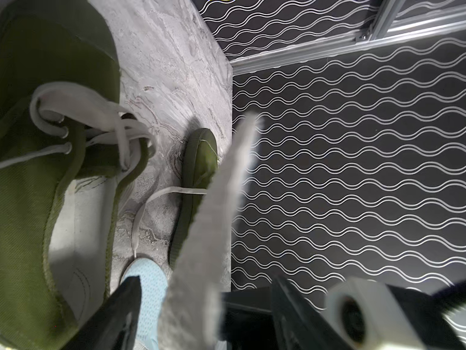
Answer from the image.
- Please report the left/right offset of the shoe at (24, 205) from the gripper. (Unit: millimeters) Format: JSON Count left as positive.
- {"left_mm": 123}
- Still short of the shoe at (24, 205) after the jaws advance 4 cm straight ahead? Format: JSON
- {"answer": true}
